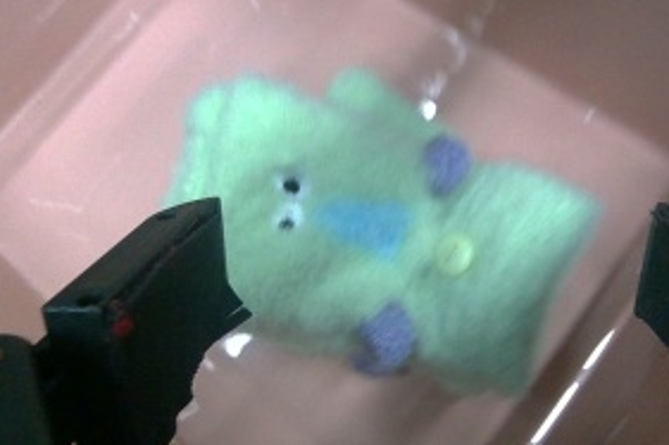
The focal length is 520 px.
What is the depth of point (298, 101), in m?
0.139
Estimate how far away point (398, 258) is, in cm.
13.6
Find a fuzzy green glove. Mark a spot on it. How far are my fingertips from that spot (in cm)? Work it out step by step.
Where the fingertips would meet: pixel (429, 246), depth ~ 11.4 cm
Fuzzy green glove: pixel (405, 246), depth ~ 13.6 cm
Ahead = object depth - fingertip depth = 13.6 - 11.4 = 2.2 cm
Right of the fingertips ~ -0.4 cm
Down from the fingertips ~ 0.1 cm
Total distance = sqrt(ahead**2 + right**2 + down**2) = sqrt(2.2**2 + (-0.4)**2 + 0.1**2) = 2.2 cm
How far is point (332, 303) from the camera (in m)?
0.133
